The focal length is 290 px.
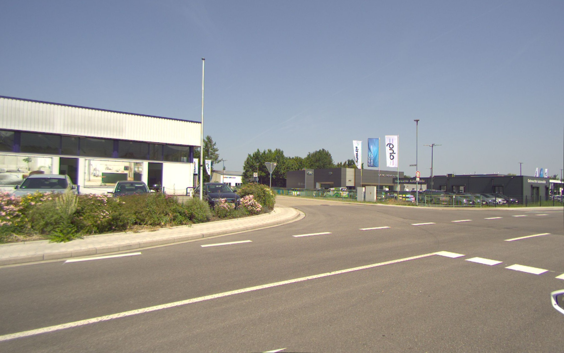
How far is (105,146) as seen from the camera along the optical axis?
116 ft

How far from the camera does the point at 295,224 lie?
462 inches

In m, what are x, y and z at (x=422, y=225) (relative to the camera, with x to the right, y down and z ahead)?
(5.33, 1.75, 11.14)

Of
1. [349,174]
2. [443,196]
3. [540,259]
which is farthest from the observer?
[349,174]

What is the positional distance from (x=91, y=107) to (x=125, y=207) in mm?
16804

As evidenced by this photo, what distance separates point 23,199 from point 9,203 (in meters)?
0.33

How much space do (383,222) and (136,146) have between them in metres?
34.2

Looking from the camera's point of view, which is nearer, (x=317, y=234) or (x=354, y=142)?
(x=317, y=234)

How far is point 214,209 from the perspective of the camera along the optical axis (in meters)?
12.5

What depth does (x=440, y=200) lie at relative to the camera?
95.5 ft

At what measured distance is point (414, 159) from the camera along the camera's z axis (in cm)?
2617

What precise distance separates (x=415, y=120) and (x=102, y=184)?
27131 mm

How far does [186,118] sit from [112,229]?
61.1 ft

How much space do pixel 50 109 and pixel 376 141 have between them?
32.9 metres

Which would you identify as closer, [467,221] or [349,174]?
[467,221]

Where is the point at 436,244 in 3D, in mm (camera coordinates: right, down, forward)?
(3865, 1612, 7326)

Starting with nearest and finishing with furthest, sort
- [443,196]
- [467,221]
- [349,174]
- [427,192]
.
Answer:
[467,221] → [443,196] → [427,192] → [349,174]

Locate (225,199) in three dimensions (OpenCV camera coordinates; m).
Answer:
(-2.65, 0.91, 13.05)

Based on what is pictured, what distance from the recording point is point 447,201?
93.5 feet

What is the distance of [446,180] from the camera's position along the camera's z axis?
1994 inches

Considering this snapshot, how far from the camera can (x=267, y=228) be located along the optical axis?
1054cm

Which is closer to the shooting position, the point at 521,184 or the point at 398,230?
the point at 398,230

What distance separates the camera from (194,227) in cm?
1005
